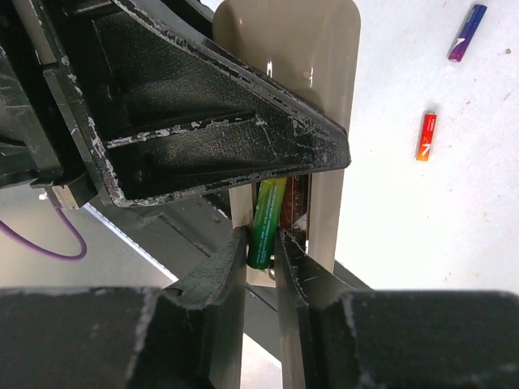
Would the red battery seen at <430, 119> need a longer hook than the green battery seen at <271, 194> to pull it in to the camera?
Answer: yes
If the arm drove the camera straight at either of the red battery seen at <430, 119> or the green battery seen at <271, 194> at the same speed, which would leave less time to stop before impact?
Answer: the green battery
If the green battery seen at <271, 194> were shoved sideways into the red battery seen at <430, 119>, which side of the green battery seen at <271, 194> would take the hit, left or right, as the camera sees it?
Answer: right
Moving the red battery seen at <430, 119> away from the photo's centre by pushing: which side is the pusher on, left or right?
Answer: left
